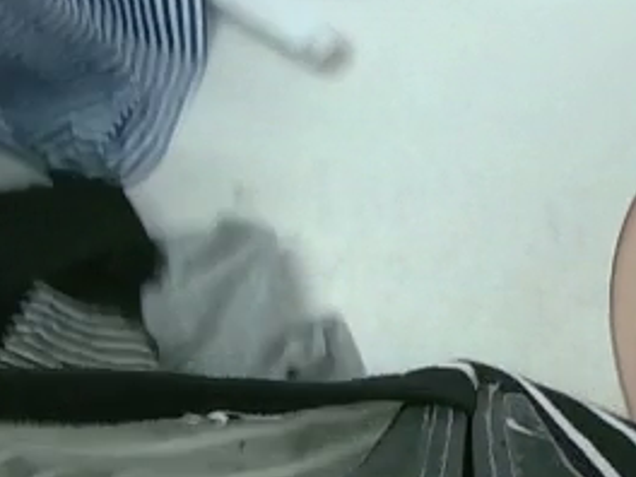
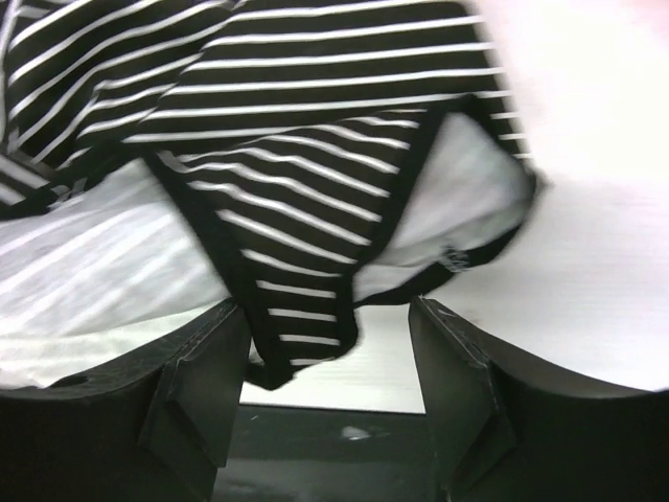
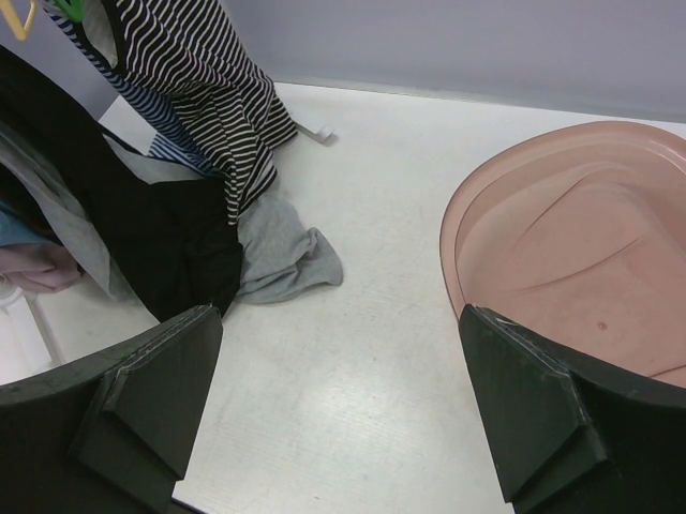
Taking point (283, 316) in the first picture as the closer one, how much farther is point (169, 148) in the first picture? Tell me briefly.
It's 5.3 inches deeper.
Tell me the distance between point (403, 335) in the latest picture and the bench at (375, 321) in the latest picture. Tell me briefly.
Looks like 1.6 inches.
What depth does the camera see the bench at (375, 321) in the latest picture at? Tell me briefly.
Around 21.5 inches.
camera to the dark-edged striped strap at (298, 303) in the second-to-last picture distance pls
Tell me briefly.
I'd say 6.2 inches.
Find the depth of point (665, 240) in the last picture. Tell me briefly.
It's about 20.9 inches away.
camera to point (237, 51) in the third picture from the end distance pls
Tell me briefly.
29.3 inches from the camera.
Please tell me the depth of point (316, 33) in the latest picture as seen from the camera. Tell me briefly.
I'd say 30.0 inches.
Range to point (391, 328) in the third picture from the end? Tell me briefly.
Estimated at 23.5 inches.
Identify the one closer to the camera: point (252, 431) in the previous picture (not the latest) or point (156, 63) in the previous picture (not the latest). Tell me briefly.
It's point (156, 63) in the previous picture (not the latest).
